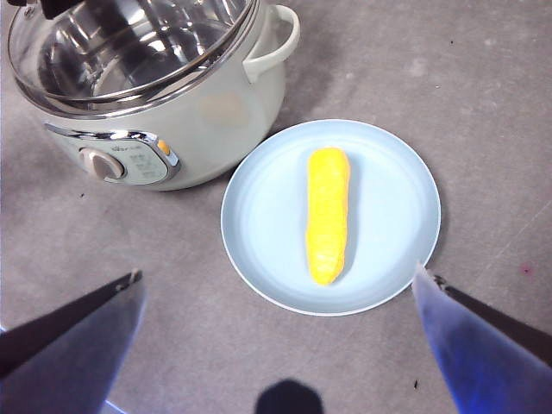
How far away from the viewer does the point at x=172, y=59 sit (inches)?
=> 17.9
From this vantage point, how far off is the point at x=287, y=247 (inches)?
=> 14.5
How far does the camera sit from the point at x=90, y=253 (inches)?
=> 16.0
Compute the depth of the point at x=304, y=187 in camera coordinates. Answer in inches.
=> 15.5
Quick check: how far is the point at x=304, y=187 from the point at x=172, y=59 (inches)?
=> 8.8
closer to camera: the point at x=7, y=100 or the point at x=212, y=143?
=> point at x=212, y=143
